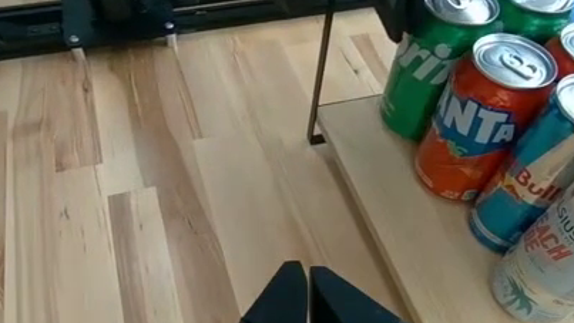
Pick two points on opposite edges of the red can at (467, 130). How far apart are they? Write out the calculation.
Real size ≈ 12.6 cm
Edges: (428, 186), (531, 41)
Apparent size = √((531 − 428)² + (186 − 41)²) = 178 px
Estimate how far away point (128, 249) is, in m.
0.39
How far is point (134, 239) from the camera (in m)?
0.40
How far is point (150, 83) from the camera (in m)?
0.51
